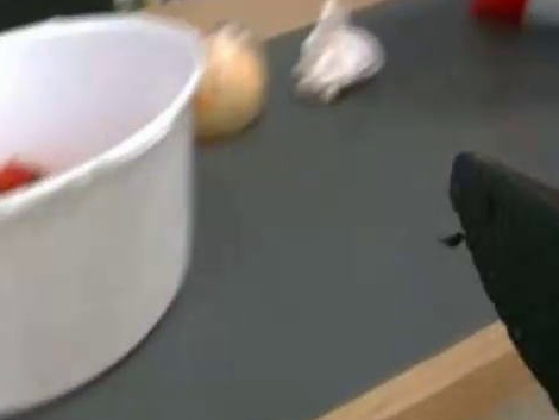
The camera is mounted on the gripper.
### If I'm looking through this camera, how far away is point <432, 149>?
416 mm.

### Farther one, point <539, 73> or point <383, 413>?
Point <539, 73>.

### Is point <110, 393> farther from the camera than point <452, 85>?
Nope.

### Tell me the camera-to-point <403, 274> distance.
319 mm.

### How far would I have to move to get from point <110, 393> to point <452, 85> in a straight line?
349 mm.

